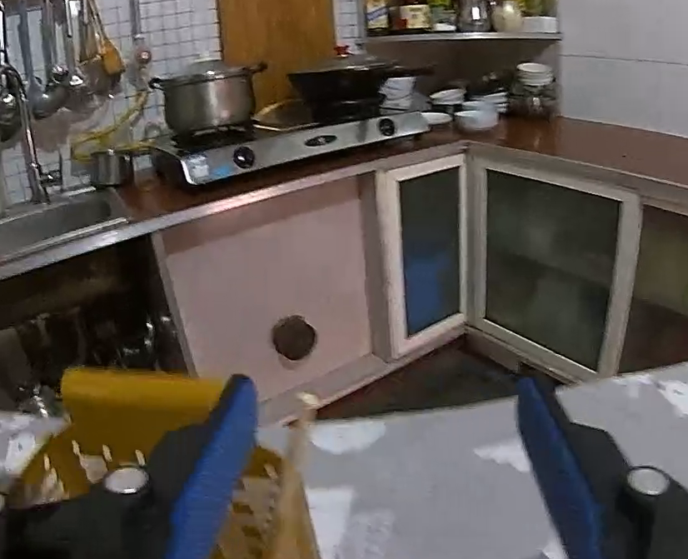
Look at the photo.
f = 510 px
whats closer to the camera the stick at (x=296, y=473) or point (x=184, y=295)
The stick at (x=296, y=473)
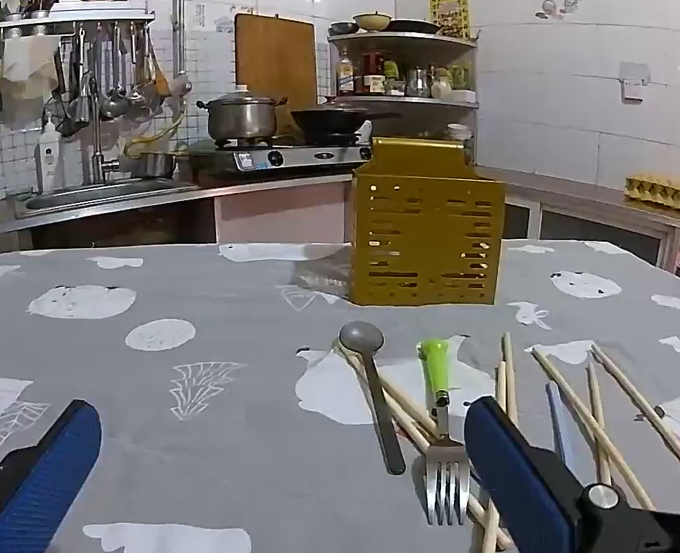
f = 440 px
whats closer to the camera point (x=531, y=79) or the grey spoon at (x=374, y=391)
The grey spoon at (x=374, y=391)
